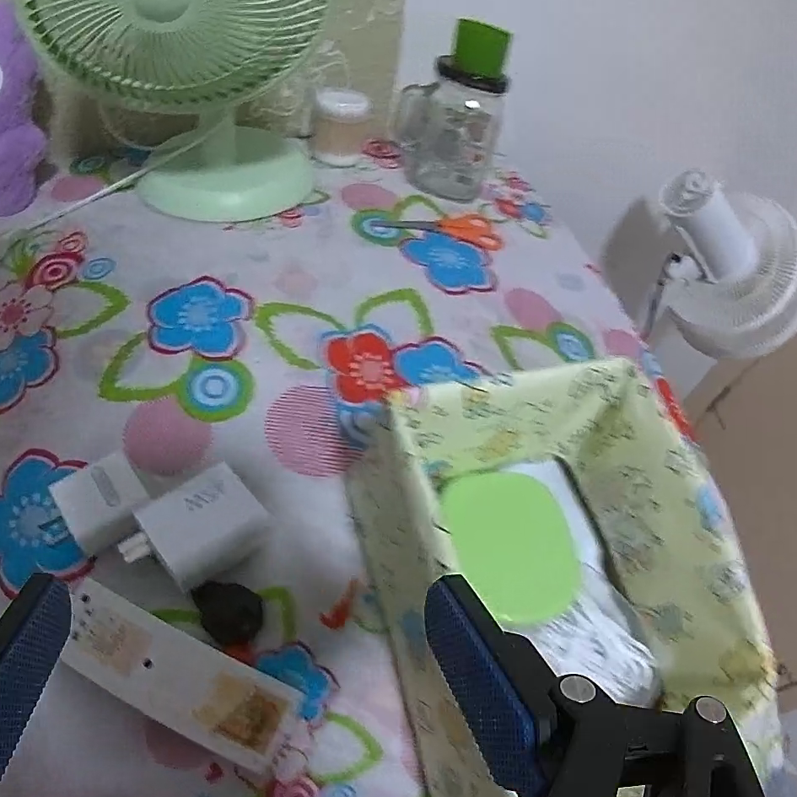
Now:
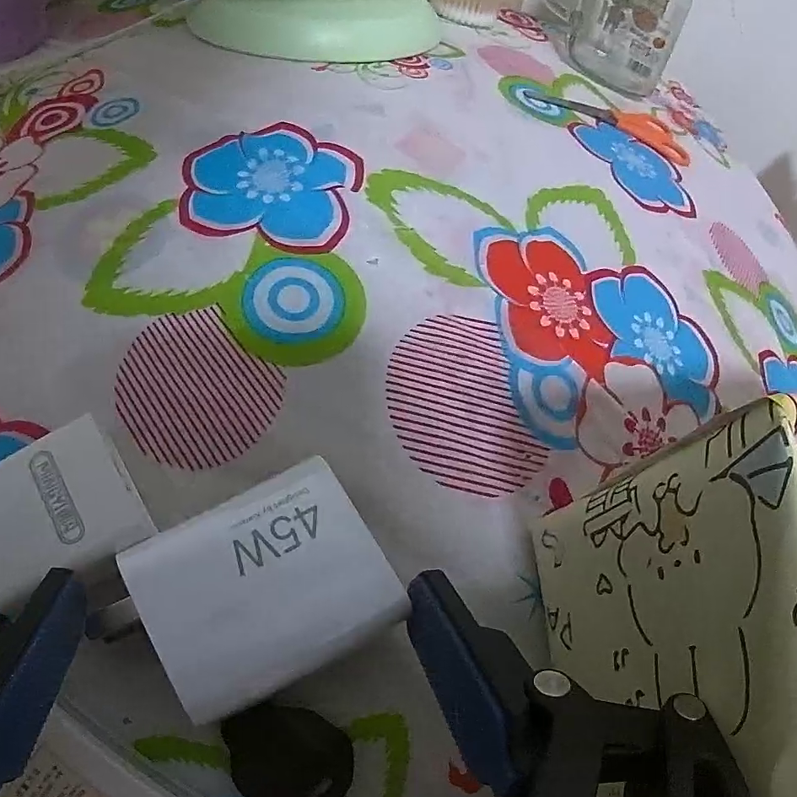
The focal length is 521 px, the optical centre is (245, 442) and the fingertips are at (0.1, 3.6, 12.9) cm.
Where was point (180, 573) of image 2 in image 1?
[167, 511]
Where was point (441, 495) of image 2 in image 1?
[298, 478]
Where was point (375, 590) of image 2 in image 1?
[257, 519]
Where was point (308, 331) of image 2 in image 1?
[222, 404]
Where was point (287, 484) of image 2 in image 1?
[208, 474]
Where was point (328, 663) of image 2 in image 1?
[241, 558]
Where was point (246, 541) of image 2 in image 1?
[191, 498]
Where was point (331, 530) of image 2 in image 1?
[230, 491]
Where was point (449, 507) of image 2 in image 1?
[303, 483]
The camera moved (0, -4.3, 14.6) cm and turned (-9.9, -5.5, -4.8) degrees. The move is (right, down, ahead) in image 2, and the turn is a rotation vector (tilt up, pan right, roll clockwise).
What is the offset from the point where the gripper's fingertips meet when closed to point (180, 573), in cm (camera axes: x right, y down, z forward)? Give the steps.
In image 1: (167, 511)
Lens distortion: small
Corrected for the turn = (167, 511) rotated by (9.9, 5.5, 4.8) degrees = (216, 416)
Shift in y = 416 - 573 = -157 px
Pixels from centre = 416 - 442 = -26 px
Depth = (focal length * move down - pixels from centre * move ahead) / shift = (521 * (-4.3) - (-26) * 14.6) / (-157) = (-2240.3 - (-379.6)) / (-157) = -1860.7 / (-157) = 11.9 cm
Right of the camera = (x - centre x) * depth / focal length = (180 - 245) * 11.9 / 521 = -1.5 cm
Down from the camera = (y - centre y) * depth / focal length = (573 - 442) * 11.9 / 521 = 3.0 cm
From the fingertips = (right, down, depth) - fingertips = (-1.5, 3.0, 11.9) - (0.1, 3.6, 12.9) = (-1.6, -0.6, -1.0) cm
If I closed now, would that point be between the fingertips? yes
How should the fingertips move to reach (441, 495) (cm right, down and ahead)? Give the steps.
In image 1: (298, 478)
Lens distortion: small
Corrected for the turn = (298, 478) rotated by (9.9, 5.5, 4.8) degrees = (350, 394)
Shift in y = 394 - 495 = -101 px
Pixels from centre = 394 - 442 = -48 px
Depth = (focal length * move down - pixels from centre * move ahead) / shift = (521 * (-4.3) - (-48) * 14.6) / (-101) = (-2240.3 - (-700.8)) / (-101) = -1539.5 / (-101) = 15.2 cm
Right of the camera ~ 6.0 cm
Down from the camera ~ 1.6 cm
From the fingertips = (right, down, depth) - fingertips = (6.0, 1.6, 15.2) - (0.1, 3.6, 12.9) = (5.9, -2.0, 2.3) cm
If I closed now, would that point be between the fingertips? no
